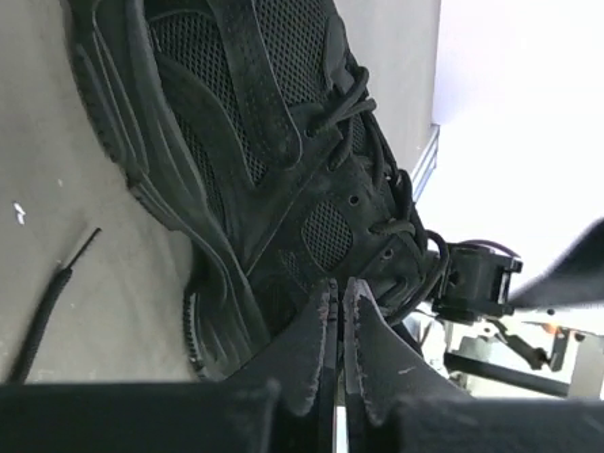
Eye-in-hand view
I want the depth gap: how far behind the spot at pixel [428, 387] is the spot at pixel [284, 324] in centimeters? Approx. 20.4 centimeters
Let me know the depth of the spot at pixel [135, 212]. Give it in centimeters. Approx. 22.0 centimeters
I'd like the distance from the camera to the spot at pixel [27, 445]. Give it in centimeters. Approx. 3.3 centimeters
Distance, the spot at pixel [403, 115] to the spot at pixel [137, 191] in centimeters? Approx. 46.0 centimeters
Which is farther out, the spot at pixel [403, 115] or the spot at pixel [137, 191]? The spot at pixel [403, 115]
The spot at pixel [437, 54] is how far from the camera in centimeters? Approx. 77.2 centimeters
